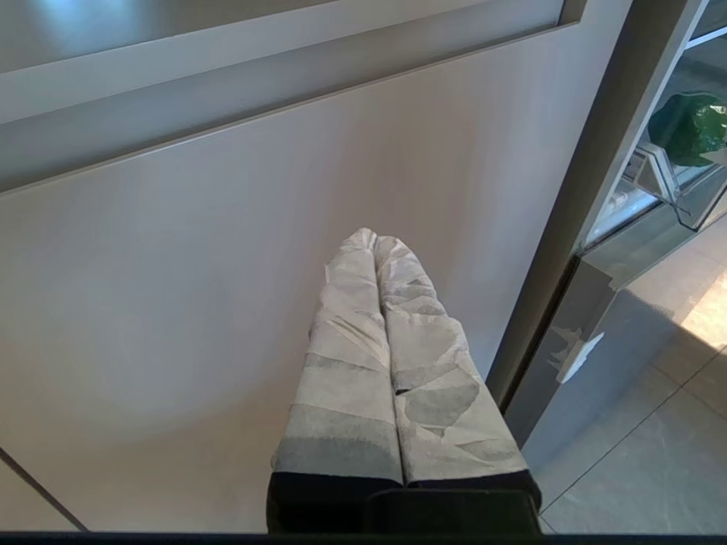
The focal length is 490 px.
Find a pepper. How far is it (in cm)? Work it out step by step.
Location: (685, 129)
Edge pixels: (688, 92), (688, 166)
Size in pixels = 166 - 92 = 74 px
Real size ~ 9.0 cm
Distance from the camera = focal length * real size / size in pixels = 490 * 9.0 / 74 = 59.6 cm
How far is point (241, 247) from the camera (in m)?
0.30
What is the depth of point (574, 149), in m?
0.50
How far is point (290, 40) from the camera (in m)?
0.23
